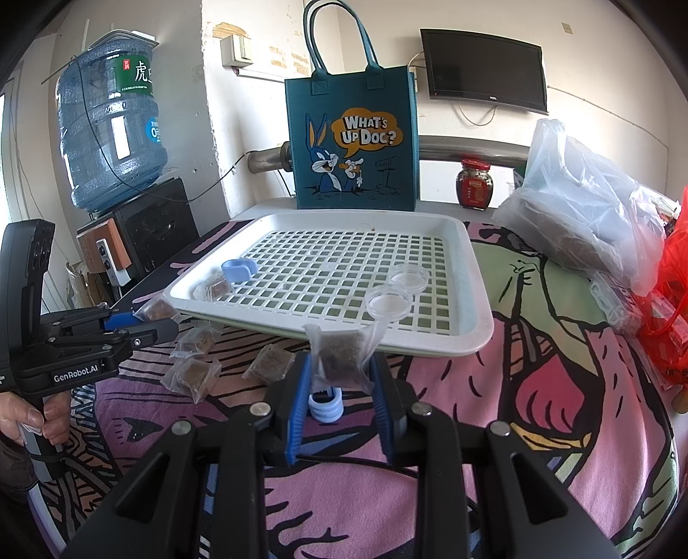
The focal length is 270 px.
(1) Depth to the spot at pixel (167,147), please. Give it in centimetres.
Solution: 50 centimetres
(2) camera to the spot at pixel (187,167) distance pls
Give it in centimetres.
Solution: 53 centimetres
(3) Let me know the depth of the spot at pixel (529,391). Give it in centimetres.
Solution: 15 centimetres
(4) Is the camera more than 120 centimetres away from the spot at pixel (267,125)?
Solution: No
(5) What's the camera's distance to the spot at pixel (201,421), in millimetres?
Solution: 157 millimetres
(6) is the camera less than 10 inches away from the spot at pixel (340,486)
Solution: Yes
